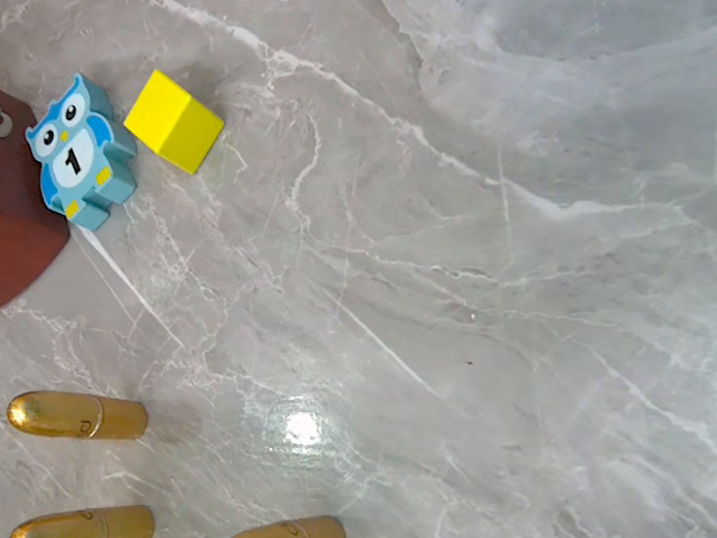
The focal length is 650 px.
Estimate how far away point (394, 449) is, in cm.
26.0
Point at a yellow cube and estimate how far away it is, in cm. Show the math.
Position in the image: (170, 122)
Opposite edges: (138, 97), (209, 149)
Size in pixels = sqrt((209 - 138)^2 + (149 - 97)^2) = 88 px
Real size: about 4.0 cm
Depth = focal length * real size / size in pixels = 650 * 4.0 / 88 = 29.5 cm
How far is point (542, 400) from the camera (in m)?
0.235
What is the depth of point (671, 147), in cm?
22.4
